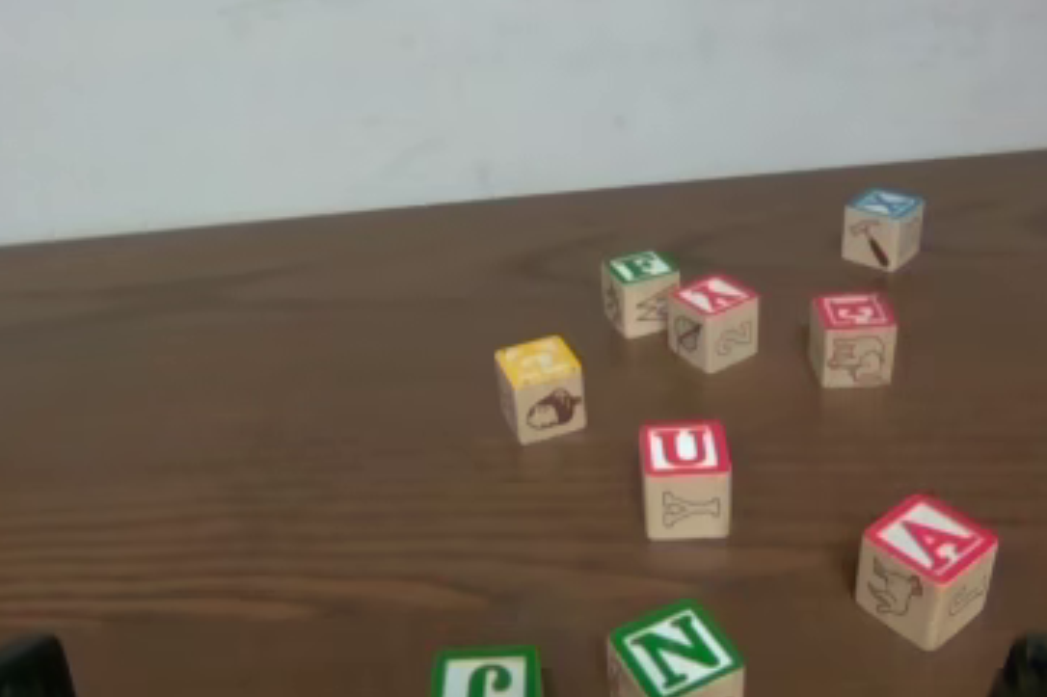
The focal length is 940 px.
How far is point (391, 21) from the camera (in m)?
0.563
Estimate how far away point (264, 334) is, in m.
0.503
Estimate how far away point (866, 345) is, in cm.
39.3
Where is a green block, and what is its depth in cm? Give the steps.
Location: (490, 678)
Opposite edges: (432, 692), (539, 692)
Size in pixels = 539 − 432 = 107 px
True size ≈ 3.0 cm
Depth = focal length × true size ÷ size in pixels = 940 × 3.0 ÷ 107 = 26.4 cm
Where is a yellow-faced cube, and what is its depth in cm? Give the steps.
Location: (539, 368)
Opposite edges: (529, 342), (552, 434)
Size in pixels = √((552 − 529)² + (434 − 342)²) = 95 px
True size ≈ 4.0 cm
Depth = focal length × true size ÷ size in pixels = 940 × 4.0 ÷ 95 = 39.6 cm
